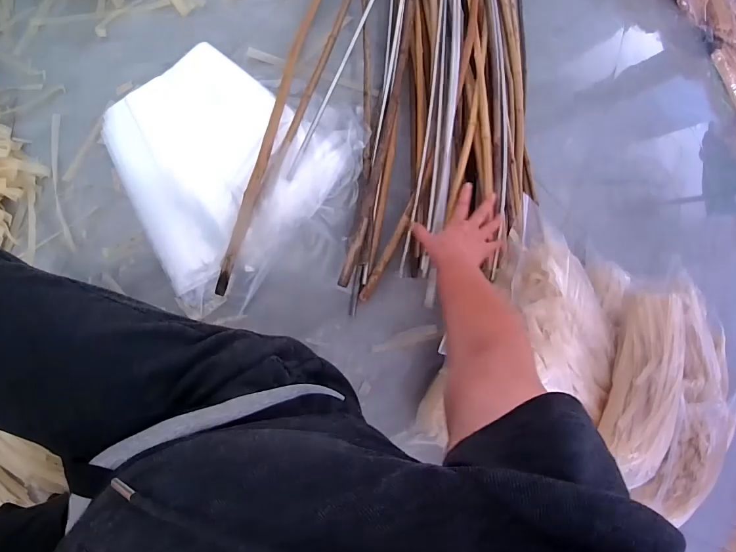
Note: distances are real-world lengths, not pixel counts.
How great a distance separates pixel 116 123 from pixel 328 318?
535mm

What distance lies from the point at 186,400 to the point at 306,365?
0.124 meters

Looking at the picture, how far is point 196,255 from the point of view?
63.7cm

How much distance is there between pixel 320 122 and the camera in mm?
681

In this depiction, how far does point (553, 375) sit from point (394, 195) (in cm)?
43.8

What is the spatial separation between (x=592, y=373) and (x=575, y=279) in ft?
0.551

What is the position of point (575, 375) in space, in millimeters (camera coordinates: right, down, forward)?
(343, 164, 578)

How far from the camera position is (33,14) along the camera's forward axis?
0.504m

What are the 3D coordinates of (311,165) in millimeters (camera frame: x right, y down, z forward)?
(-93, -190, 668)

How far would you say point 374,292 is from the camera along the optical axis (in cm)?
73.5

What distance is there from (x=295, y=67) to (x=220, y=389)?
0.625 meters

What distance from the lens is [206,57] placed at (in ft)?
2.739

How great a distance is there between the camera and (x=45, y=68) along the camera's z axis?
534 mm

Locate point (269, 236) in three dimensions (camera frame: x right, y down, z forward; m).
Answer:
(-0.163, -0.065, 0.653)

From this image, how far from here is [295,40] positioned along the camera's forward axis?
681 mm

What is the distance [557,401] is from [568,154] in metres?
0.884

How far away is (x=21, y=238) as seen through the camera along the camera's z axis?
54.5 cm

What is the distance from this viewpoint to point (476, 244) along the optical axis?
60.6 cm
